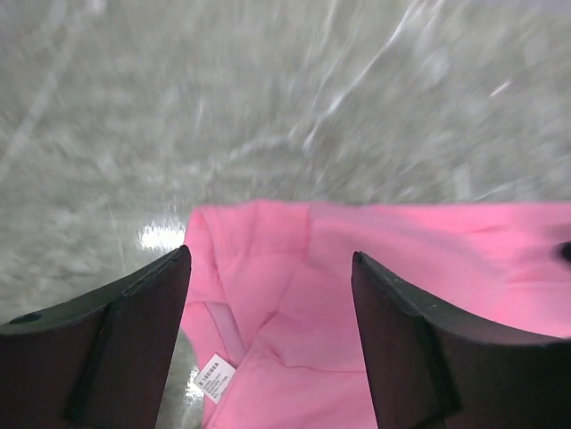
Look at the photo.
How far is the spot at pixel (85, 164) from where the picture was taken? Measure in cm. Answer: 28.2
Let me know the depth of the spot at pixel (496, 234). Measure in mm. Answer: 311
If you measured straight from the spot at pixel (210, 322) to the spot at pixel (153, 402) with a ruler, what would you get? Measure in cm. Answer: 16.9
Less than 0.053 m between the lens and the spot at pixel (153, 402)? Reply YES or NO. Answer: NO.
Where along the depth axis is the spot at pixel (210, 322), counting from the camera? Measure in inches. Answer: 10.8
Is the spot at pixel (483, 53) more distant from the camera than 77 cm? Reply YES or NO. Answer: NO.
